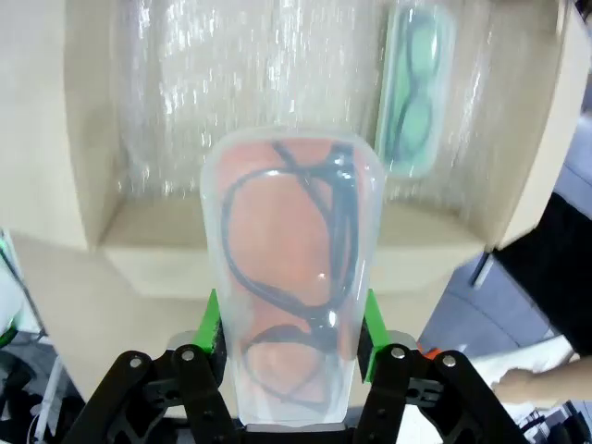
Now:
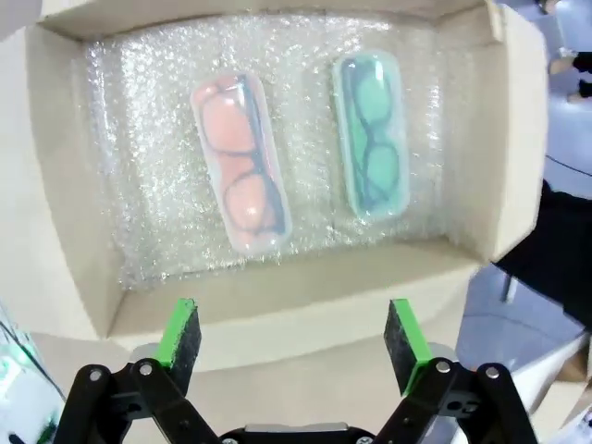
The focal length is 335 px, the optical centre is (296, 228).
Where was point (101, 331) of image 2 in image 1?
[92, 241]
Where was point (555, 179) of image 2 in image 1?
hidden
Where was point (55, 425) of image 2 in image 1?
[18, 330]
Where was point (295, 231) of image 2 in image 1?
hidden
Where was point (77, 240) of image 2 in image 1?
[86, 135]
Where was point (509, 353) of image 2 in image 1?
[463, 339]
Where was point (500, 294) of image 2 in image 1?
[469, 278]
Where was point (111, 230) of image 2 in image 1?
[121, 132]
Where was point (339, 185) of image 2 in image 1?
[367, 132]
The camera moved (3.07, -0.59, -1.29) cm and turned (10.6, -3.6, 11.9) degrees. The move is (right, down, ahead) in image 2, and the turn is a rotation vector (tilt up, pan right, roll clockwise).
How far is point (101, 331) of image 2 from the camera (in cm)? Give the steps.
In image 1: (92, 241)
Lens distortion: too large to triangulate
Depth ≈ 22.8 cm
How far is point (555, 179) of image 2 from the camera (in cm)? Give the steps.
In image 1: hidden, so can't triangulate
Depth ≈ 148.4 cm
